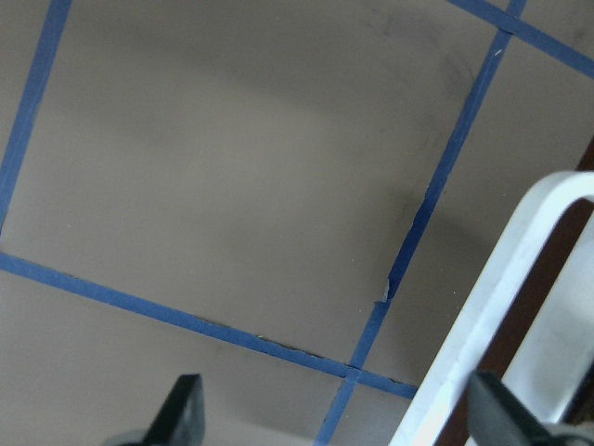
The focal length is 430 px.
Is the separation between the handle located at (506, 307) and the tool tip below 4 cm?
no

